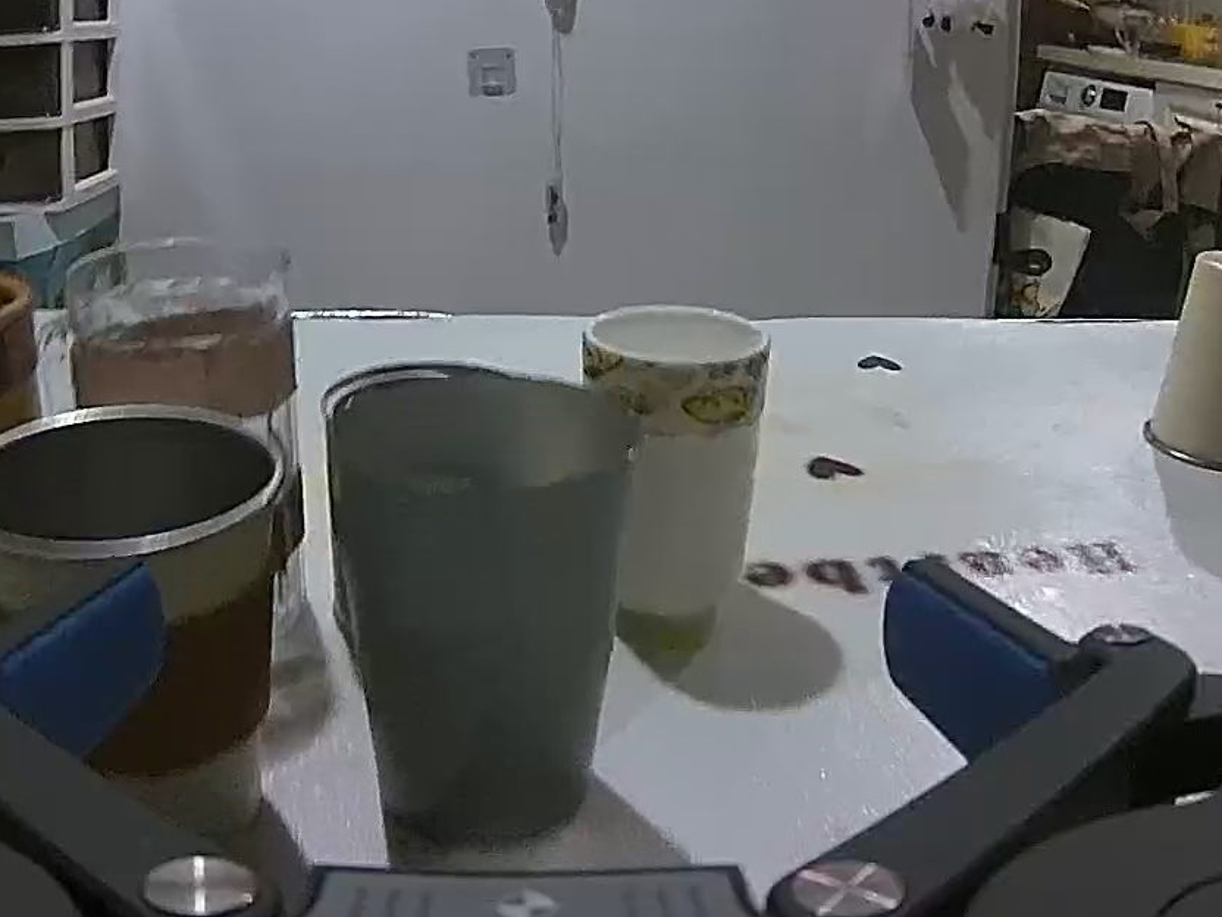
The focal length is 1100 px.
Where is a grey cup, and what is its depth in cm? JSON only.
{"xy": [475, 592], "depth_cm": 23.9}
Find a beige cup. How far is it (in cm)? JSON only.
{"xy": [1221, 365], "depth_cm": 48.3}
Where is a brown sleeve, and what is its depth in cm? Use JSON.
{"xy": [209, 681], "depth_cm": 23.5}
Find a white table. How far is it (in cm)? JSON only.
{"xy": [968, 418], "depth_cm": 56.2}
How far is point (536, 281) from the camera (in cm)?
132.8
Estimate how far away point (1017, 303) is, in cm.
138.9
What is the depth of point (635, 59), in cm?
126.4
